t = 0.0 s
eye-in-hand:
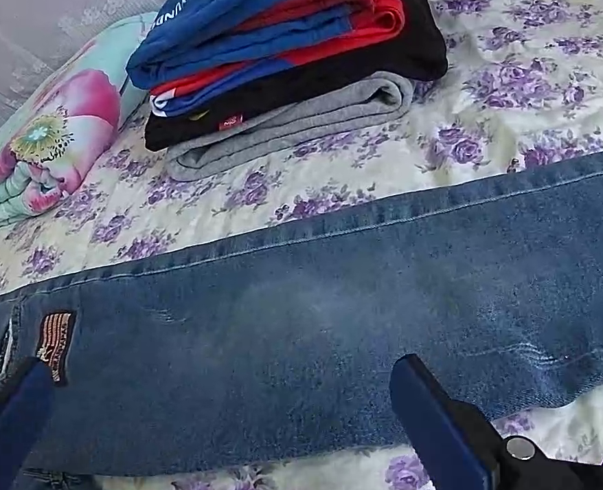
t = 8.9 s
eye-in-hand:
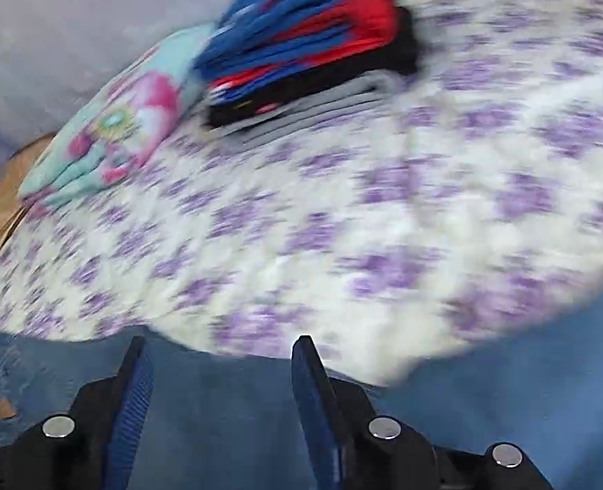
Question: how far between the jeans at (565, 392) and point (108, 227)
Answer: 53.3 centimeters.

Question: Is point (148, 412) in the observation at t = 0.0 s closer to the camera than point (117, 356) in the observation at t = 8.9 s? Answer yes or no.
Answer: Yes.

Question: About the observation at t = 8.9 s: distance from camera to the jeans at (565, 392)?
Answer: 14.0 centimeters.

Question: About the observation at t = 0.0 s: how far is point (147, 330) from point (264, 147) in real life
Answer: 18.7 centimeters.

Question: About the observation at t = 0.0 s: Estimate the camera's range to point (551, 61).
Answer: 27.2 centimeters.

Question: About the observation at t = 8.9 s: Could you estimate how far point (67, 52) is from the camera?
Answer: 91.9 centimeters.

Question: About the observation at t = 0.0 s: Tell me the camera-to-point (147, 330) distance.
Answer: 25.1 centimeters.

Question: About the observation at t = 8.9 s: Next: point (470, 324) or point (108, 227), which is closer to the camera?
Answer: Point (470, 324).

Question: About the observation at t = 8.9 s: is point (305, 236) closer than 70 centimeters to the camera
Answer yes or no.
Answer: Yes.

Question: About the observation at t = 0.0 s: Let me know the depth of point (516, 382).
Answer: 14.8 centimeters.

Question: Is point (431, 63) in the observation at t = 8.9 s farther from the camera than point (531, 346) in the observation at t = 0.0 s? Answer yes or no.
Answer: Yes.

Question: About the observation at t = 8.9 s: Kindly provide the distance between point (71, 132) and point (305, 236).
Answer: 71.2 centimeters.

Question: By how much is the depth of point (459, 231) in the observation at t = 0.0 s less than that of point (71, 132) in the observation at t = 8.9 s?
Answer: 57.8 centimeters.

